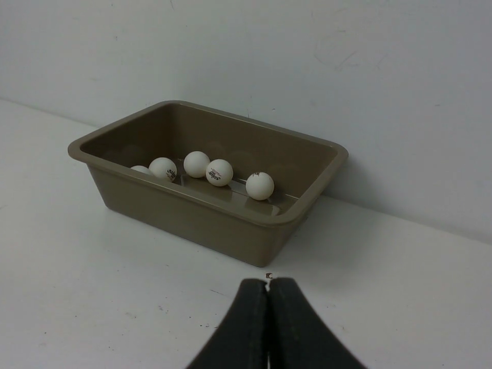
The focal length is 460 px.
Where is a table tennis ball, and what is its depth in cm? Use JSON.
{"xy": [220, 168], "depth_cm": 67.2}
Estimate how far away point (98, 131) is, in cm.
61.6
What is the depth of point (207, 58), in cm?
68.8
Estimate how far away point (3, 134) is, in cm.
78.6
